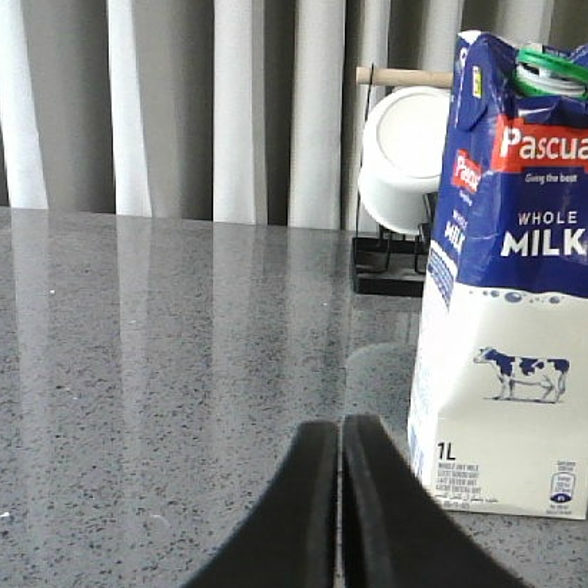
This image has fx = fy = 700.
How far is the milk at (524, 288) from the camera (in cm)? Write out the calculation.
Actual size ≈ 19.3 cm
Opposite edges: (494, 512), (558, 51)
Apparent size = √((558 - 494)² + (512 - 51)²) = 465 px
Depth = focal length × actual size / apparent size = 700 × 19.3 / 465 = 29.1 cm
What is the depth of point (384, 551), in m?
0.07
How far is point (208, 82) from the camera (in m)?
0.75
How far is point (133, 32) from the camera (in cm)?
69.3
